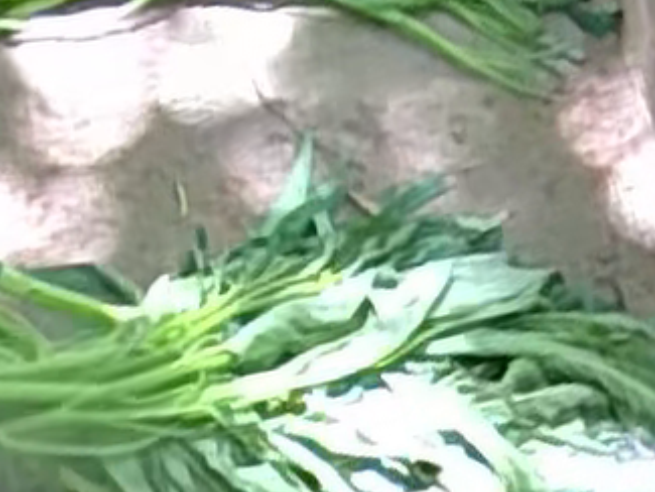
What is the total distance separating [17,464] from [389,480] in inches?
7.53

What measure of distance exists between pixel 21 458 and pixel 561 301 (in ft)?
1.044

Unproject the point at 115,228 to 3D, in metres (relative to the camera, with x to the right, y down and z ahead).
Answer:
(-0.129, -0.010, 0.894)

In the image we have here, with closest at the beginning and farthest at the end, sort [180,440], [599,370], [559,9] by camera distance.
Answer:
[180,440] → [599,370] → [559,9]

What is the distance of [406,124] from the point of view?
0.945m

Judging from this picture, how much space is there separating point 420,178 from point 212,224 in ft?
0.432

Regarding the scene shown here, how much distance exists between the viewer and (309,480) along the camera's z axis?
0.758 metres

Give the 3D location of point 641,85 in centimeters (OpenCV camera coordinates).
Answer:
(19.9, -10.2, 94.1)

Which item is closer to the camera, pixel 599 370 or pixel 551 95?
pixel 599 370

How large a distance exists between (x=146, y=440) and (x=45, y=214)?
23.6 centimetres

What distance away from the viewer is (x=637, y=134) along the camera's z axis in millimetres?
932

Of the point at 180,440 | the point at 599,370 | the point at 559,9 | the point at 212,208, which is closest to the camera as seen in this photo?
the point at 180,440

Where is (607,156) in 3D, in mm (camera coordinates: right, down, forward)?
(174, -56, 927)

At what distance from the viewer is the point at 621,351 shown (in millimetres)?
825

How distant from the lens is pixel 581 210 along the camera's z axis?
903 millimetres

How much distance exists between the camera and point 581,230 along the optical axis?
0.892m

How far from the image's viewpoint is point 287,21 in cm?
97.9

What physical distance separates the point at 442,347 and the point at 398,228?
0.104 m

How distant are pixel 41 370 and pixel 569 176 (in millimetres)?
371

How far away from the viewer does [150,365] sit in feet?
2.372

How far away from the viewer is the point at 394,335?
2.563 feet

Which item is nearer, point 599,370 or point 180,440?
point 180,440

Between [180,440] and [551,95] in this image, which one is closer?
[180,440]
